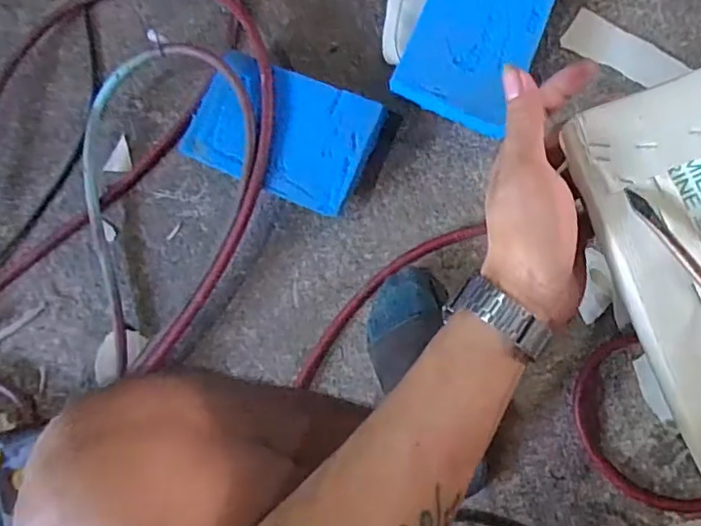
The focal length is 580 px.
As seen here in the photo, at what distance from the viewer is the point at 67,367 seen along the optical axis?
0.765 m

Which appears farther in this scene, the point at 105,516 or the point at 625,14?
the point at 625,14

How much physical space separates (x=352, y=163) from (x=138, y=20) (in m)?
0.392

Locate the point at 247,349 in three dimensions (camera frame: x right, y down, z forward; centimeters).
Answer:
(-11.7, 10.2, 71.9)

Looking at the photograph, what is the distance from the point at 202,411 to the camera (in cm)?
30.7

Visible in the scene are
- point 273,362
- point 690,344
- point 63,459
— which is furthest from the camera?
point 273,362

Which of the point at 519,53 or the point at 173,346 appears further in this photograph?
the point at 173,346

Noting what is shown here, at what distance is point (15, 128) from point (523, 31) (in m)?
0.661

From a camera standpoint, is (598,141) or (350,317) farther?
(350,317)

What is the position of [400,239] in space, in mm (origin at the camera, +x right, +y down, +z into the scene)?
(64, -29, 699)

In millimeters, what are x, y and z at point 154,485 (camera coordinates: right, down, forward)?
(-82, 95, 268)

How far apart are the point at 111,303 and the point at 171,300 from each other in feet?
0.261

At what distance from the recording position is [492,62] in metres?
0.640

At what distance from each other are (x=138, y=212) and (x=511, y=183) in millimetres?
616

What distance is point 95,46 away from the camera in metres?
0.826

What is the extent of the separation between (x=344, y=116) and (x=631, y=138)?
0.455 meters

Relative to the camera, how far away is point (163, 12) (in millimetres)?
821

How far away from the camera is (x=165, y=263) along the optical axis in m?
0.750

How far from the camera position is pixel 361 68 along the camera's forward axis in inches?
28.95

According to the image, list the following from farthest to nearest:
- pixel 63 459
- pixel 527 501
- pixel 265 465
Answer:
1. pixel 527 501
2. pixel 265 465
3. pixel 63 459

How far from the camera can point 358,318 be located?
0.686m

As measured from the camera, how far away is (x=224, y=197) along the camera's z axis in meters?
0.753

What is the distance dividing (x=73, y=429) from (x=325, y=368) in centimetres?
43.0
